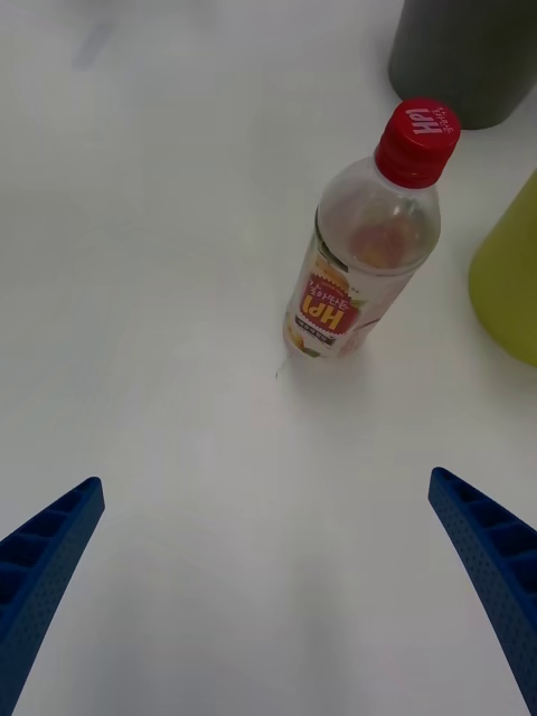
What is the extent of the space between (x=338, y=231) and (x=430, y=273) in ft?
0.701

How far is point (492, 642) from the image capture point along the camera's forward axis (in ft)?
0.975

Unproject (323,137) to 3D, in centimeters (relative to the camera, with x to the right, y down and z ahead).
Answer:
(6.2, -23.2, 45.1)

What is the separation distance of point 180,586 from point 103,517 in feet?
0.226

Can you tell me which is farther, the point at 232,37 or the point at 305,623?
the point at 232,37

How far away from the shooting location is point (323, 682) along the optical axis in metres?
0.276

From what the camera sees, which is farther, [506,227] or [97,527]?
[506,227]

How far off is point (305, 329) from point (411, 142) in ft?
0.524

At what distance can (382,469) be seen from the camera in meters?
0.332

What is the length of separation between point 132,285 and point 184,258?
50 mm

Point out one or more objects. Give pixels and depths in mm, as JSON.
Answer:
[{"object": "bottle", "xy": [358, 258], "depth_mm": 226}]

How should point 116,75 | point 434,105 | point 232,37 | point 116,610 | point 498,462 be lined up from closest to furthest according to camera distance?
point 434,105 < point 116,610 < point 498,462 < point 116,75 < point 232,37

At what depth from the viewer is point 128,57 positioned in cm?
45.6

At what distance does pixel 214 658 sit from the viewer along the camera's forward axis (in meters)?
0.273

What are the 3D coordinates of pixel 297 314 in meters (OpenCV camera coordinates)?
(0.024, -0.033, 0.315)

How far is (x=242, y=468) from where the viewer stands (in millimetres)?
318

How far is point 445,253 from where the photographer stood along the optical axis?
1.359ft

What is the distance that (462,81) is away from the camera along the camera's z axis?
1.413 feet
